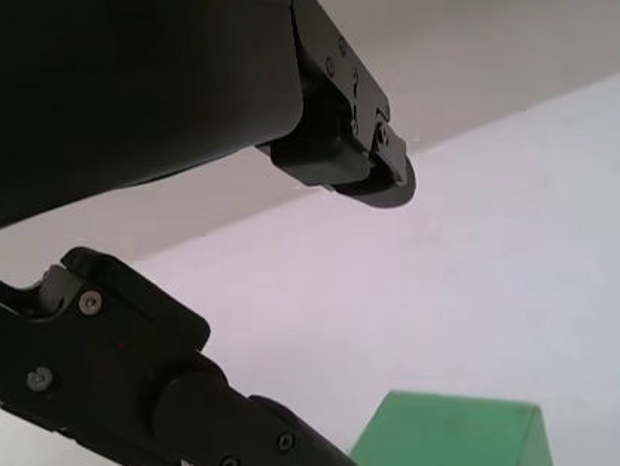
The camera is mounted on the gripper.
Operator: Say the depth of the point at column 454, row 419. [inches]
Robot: roughly 6.9 inches
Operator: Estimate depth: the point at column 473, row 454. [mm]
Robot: roughly 162 millimeters
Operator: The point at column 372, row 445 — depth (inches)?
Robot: roughly 6.9 inches
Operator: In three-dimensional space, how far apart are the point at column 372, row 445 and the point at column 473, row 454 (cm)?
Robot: roughly 2.9 centimeters
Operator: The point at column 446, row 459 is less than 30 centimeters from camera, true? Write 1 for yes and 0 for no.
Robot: 1
